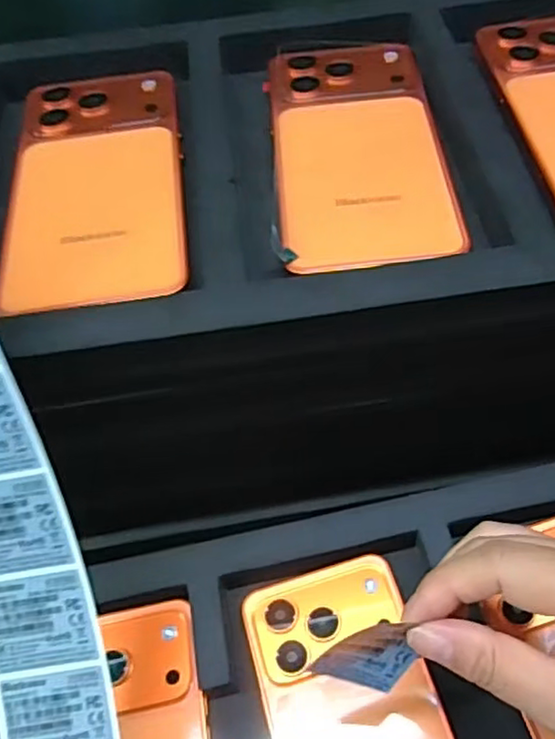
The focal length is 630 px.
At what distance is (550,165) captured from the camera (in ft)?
0.898

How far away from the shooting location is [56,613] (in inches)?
9.03

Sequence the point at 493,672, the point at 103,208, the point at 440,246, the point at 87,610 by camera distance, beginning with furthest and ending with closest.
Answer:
the point at 103,208, the point at 440,246, the point at 87,610, the point at 493,672

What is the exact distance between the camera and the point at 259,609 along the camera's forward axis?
0.296 metres

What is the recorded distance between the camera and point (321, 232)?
0.869ft

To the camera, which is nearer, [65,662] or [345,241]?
[65,662]

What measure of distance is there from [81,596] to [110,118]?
0.751 feet

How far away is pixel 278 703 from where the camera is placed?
0.890 feet

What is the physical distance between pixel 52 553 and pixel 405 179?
208 millimetres

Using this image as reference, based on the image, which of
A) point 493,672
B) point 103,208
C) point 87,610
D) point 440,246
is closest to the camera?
point 493,672

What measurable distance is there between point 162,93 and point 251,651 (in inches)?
10.99

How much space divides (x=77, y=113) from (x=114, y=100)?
0.76 inches

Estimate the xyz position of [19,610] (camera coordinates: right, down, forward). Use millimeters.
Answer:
(-94, 89, 231)

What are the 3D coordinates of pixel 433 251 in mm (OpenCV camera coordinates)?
(63, -46, 253)

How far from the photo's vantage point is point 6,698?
231 millimetres

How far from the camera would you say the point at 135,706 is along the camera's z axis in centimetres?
28.1

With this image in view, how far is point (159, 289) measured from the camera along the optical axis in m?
0.251

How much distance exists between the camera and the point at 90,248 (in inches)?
10.69

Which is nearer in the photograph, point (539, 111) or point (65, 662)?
point (65, 662)

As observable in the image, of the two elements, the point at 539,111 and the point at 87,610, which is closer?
the point at 87,610

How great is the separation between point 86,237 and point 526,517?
252mm

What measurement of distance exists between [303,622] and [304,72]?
0.898ft

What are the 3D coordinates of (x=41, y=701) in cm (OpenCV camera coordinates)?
(-8.6, 12.2, 22.8)
